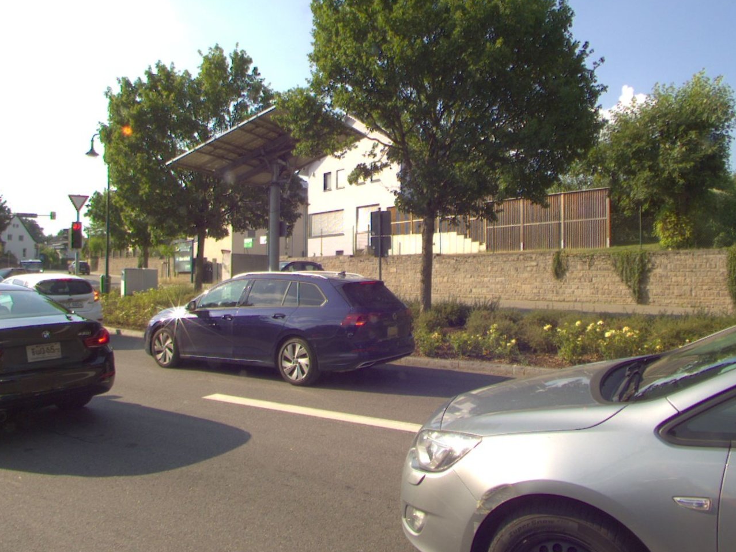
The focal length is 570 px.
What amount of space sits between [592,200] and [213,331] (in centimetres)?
2100

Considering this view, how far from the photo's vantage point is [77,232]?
2416 cm

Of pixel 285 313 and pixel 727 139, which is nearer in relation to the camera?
pixel 285 313

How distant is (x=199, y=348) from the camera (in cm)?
838

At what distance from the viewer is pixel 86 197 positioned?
2452 cm

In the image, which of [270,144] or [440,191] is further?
[270,144]

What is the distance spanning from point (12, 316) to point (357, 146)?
25.6ft

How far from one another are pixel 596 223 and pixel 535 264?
322 centimetres

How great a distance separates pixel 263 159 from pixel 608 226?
51.8 ft

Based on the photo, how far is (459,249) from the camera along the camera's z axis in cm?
3057

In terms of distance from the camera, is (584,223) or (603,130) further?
(584,223)

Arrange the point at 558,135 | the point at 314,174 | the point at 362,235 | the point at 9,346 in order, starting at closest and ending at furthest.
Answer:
the point at 9,346
the point at 558,135
the point at 362,235
the point at 314,174

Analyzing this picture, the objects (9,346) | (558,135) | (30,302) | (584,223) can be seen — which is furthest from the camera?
(584,223)

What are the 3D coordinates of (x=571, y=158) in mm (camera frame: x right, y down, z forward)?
(3544, -1968, 9913)

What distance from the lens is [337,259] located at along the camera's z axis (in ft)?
113

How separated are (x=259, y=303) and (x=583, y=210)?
67.4 feet

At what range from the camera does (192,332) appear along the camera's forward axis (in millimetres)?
8433

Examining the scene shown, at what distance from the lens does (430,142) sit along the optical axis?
11.8 m

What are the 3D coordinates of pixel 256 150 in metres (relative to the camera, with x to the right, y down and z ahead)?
(-2.95, -3.21, 14.86)

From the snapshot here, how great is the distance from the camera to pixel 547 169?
9.69m

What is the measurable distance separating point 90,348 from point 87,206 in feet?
90.9

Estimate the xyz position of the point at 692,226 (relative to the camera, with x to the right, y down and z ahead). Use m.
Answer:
(12.10, -1.80, 21.37)

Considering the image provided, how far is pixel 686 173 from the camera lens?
61.4 feet
